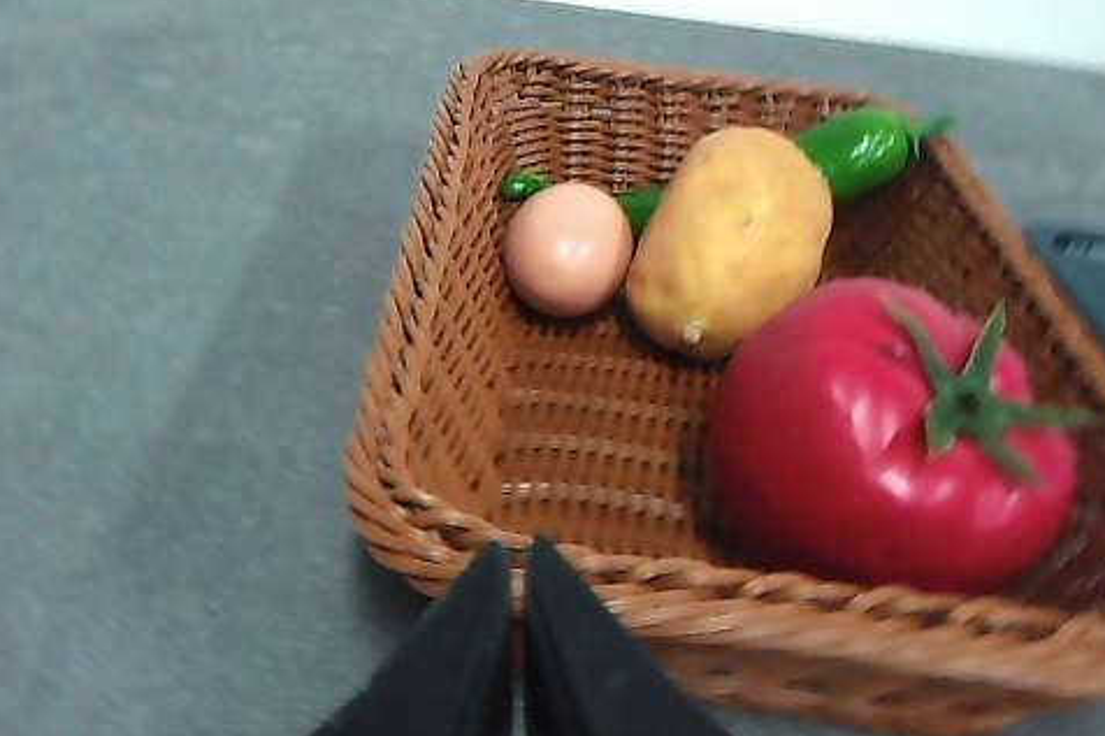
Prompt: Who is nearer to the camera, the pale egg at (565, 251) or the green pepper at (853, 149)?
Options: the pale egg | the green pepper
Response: the pale egg

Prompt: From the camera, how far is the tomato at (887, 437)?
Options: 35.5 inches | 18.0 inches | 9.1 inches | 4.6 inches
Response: 9.1 inches

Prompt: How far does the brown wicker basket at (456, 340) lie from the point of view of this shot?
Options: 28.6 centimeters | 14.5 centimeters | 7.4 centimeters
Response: 28.6 centimeters

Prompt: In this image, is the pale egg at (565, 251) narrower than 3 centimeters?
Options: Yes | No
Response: No

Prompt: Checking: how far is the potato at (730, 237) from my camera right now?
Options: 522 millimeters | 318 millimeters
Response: 318 millimeters

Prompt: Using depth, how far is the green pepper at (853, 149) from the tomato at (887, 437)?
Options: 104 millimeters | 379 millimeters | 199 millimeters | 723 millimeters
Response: 199 millimeters

